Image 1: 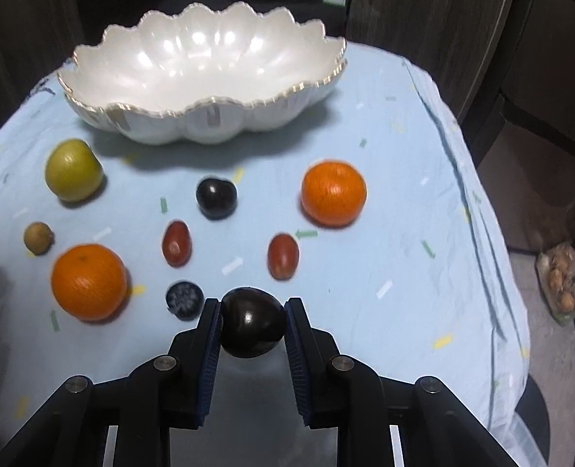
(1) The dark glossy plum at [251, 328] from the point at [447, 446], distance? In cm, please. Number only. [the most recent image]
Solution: 7.8
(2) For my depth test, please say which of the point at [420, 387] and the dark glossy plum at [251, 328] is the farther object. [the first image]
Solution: dark glossy plum at [251, 328]
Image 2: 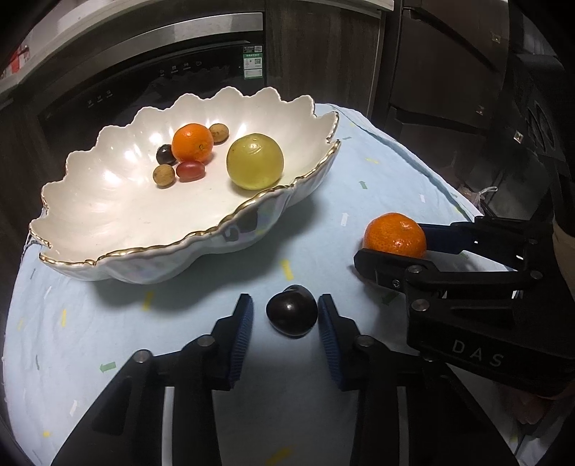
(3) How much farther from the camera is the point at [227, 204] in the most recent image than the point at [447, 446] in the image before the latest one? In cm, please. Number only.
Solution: 12.6
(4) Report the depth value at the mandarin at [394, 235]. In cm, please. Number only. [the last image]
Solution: 11.8
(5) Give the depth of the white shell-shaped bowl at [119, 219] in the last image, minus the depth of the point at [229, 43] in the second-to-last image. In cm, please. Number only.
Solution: -16.3
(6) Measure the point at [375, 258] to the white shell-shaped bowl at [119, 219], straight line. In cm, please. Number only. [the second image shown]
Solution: 21.4
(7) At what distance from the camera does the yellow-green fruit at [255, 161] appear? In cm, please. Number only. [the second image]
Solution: 15.6
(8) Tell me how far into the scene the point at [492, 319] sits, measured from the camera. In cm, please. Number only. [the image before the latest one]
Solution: 16.9
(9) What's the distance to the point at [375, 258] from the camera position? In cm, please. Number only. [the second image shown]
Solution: 11.7
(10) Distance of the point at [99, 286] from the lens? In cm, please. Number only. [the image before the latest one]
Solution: 12.6
